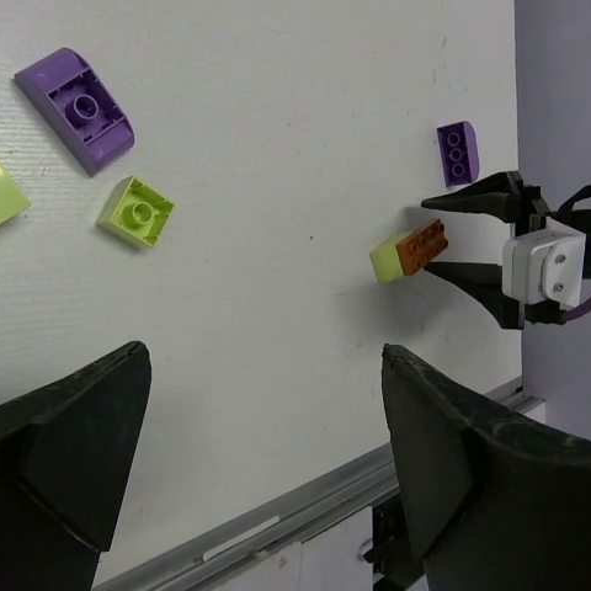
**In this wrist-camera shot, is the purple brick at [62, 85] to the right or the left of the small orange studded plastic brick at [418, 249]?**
left

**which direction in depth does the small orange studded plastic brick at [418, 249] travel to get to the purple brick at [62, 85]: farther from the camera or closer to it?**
closer

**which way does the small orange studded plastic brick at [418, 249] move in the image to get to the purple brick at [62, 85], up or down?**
up

